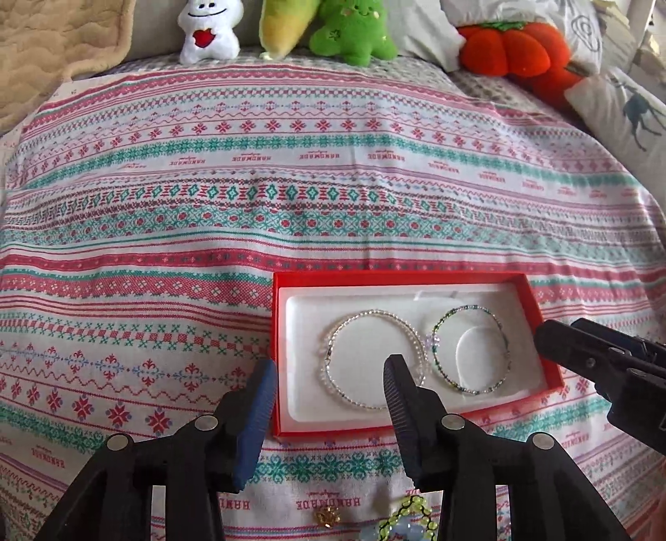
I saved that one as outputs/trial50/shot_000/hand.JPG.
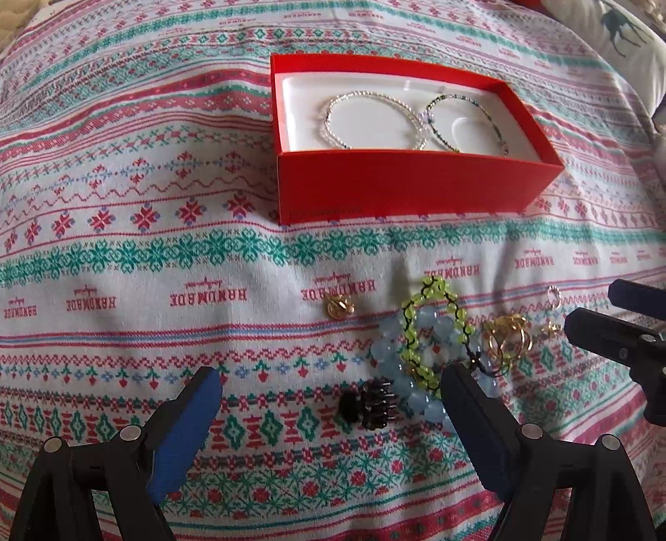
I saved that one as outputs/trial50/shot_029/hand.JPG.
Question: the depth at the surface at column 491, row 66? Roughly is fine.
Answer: 28 centimetres

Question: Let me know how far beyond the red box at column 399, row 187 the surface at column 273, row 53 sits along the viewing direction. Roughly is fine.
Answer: 6 centimetres

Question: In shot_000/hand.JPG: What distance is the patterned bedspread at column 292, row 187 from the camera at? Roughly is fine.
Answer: 26 centimetres

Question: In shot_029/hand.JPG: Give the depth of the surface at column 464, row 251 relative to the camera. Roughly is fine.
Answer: 18 centimetres

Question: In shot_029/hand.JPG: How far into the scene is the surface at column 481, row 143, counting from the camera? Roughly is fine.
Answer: 17 centimetres

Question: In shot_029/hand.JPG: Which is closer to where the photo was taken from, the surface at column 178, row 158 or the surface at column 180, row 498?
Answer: the surface at column 180, row 498

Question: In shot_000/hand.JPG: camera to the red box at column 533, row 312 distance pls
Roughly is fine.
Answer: 19 centimetres

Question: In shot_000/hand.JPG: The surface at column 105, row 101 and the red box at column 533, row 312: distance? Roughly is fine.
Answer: 57 centimetres

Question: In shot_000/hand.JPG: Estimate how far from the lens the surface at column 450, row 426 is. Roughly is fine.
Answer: 7 centimetres

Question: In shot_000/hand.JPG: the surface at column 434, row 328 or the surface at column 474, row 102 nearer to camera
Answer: the surface at column 434, row 328

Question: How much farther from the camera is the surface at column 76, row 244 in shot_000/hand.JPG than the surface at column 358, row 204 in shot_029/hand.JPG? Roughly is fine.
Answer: 5 centimetres

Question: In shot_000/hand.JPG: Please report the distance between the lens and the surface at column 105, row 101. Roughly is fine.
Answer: 29 centimetres

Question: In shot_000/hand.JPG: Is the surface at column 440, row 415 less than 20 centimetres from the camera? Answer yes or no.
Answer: yes

